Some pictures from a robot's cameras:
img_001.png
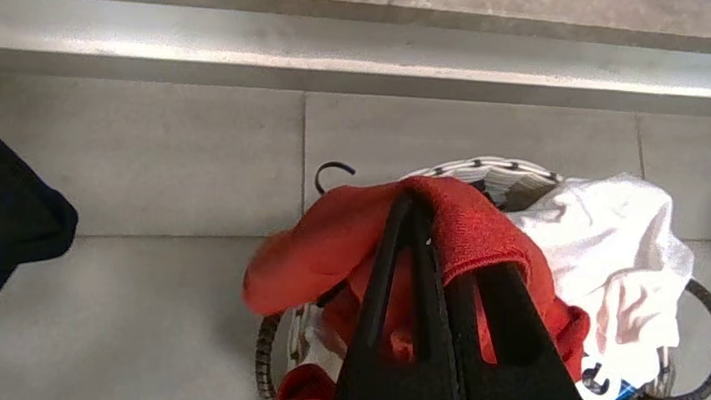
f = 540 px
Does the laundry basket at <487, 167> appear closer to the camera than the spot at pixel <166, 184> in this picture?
Yes.
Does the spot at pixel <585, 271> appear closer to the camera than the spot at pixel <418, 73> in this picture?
Yes.
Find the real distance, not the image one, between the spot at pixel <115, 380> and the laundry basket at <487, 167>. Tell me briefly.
Looks like 60.1cm.
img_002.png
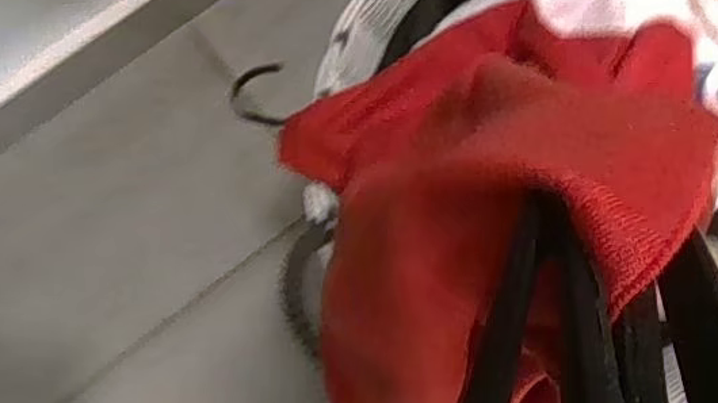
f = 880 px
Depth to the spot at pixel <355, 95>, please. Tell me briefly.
Around 56.5cm.
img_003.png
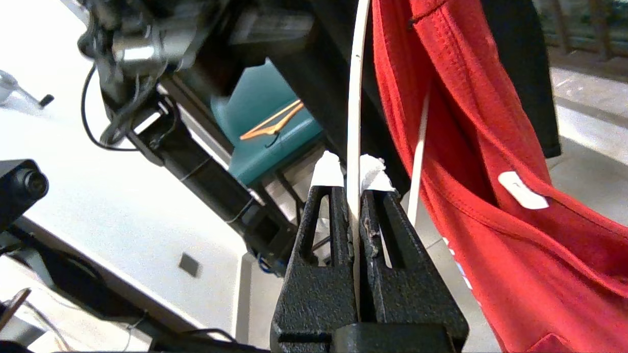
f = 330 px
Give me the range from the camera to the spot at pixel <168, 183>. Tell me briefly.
Roughly 160.9cm.
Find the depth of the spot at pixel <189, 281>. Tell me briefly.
Close to 139.0cm.
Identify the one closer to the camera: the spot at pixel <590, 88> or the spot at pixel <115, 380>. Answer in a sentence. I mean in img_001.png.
The spot at pixel <115, 380> is closest.
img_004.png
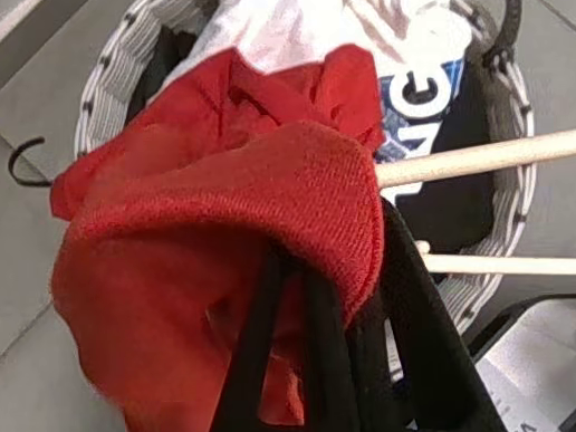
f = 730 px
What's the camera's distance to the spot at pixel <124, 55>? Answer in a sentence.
It's roughly 61.0cm from the lens.
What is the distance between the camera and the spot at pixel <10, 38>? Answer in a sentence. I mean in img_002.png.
The depth is 85.3cm.
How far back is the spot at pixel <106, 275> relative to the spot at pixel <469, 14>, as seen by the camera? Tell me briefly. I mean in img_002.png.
Around 38.5cm deeper.
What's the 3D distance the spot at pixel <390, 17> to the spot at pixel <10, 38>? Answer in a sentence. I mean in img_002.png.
They're about 39.3cm apart.
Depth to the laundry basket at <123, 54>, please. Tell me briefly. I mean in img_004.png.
60.6cm, roughly.
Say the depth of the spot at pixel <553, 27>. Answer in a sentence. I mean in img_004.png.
It's 97.7cm away.
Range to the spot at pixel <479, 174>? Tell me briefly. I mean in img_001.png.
Looks like 56.3cm.
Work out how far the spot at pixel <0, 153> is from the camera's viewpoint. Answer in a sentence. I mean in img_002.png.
The depth is 98.9cm.
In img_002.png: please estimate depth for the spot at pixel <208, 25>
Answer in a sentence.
It's about 98.6cm away.
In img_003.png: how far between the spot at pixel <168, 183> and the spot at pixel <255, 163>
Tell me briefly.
~68.4cm
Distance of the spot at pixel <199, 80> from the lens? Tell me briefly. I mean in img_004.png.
Maybe 55.9cm.
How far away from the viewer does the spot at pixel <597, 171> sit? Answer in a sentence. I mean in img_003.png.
That's 102.1cm.
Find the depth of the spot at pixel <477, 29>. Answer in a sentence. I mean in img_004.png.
It's 60.2cm away.
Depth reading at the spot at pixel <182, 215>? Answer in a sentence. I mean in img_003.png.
Its depth is about 157.2cm.
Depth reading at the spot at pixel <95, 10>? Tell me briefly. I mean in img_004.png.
96.8cm.
